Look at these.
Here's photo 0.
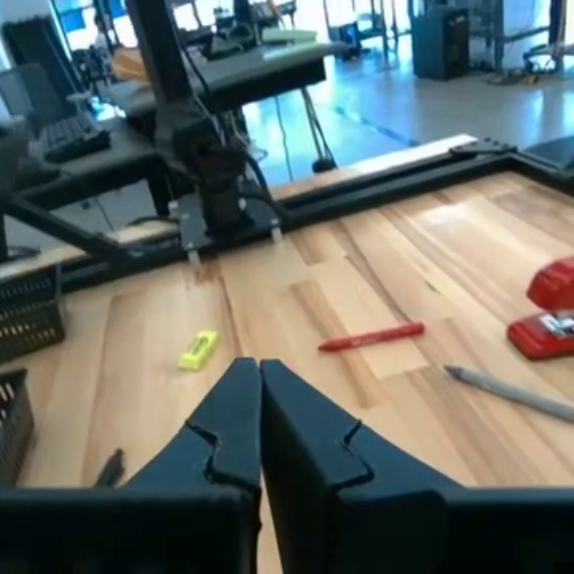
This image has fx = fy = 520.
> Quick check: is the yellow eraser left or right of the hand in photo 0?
left
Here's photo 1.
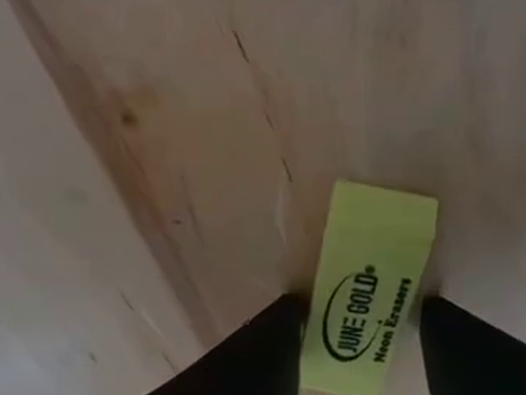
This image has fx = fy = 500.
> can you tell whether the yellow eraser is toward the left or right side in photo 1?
right
